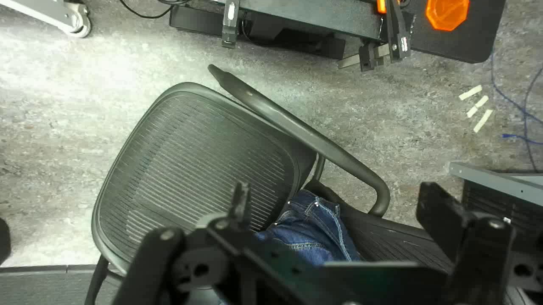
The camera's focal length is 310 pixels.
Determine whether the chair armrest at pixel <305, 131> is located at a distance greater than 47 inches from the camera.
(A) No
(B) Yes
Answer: (A)
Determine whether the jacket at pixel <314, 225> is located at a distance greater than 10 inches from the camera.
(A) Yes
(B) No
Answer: (A)
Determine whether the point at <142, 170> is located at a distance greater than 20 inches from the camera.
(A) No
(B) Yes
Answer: (B)
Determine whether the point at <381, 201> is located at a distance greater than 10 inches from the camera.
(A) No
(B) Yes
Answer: (B)
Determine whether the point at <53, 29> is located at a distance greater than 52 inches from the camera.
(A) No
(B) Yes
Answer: (A)
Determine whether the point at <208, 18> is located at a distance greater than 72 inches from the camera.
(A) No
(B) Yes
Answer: (A)
